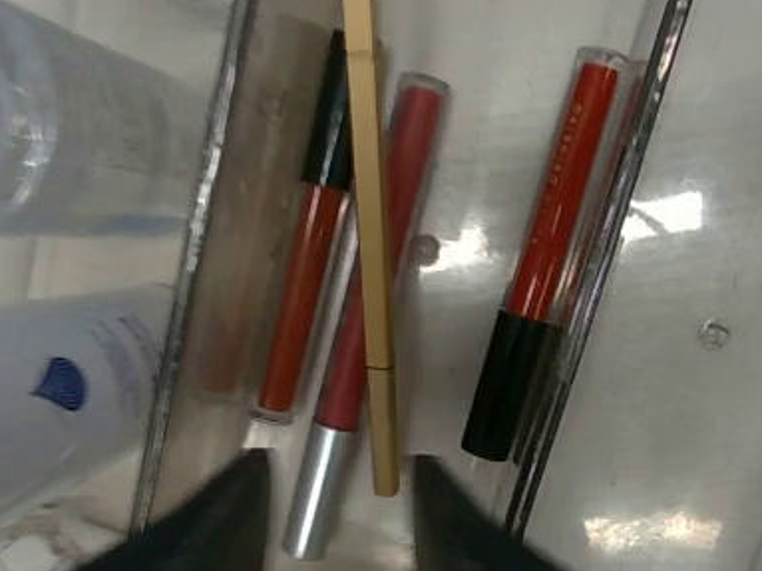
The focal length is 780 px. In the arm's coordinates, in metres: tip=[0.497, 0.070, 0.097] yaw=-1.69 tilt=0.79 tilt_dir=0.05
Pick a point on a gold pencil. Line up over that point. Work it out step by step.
Gold pencil: pixel (388, 448)
Where the gripper would land: (389, 420)
Offset right in the image ≈ 0.000 m
Offset up in the image ≈ -0.008 m
Image right, in the arm's axes = (cos(yaw), sin(yaw)) = (cos(-1.69), sin(-1.69)) = (-0.119, -0.993)
Image up, in the arm's axes = (-sin(yaw), cos(yaw)) = (0.993, -0.119)
Move = offset right × image right + offset up × image up = 0.000 × (-0.119, -0.993) + (-0.008) × (0.993, -0.119) = (-0.008, 0.001) m
Goal = tip + move = (0.497, 0.070) + (-0.008, 0.001) = (0.489, 0.071) m
Length of the move = √((-0.008)² + 0.001²) = 0.008 m
Already lined up (within 0.02 m)? 0.008 < 0.02, so yes
